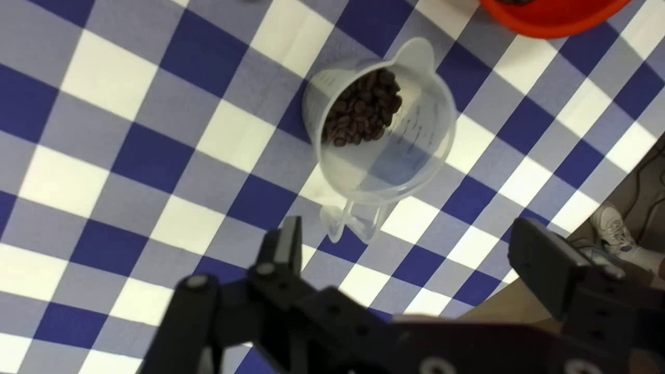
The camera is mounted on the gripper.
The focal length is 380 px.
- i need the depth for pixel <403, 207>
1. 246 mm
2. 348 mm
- 2
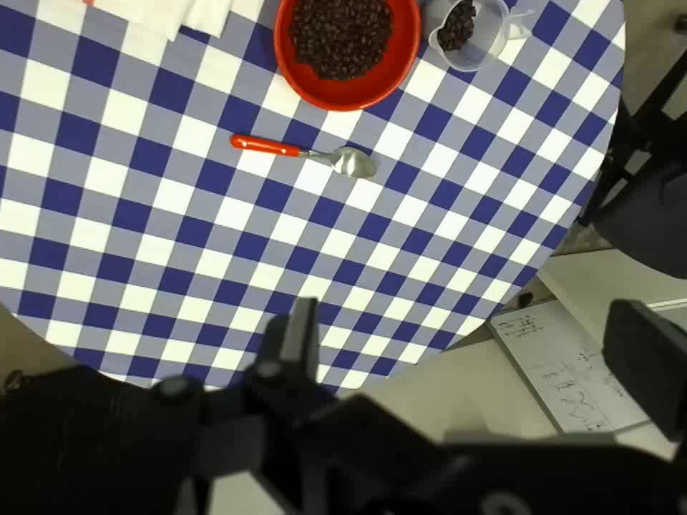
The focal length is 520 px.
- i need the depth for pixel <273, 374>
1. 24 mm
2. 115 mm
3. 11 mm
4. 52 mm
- 2
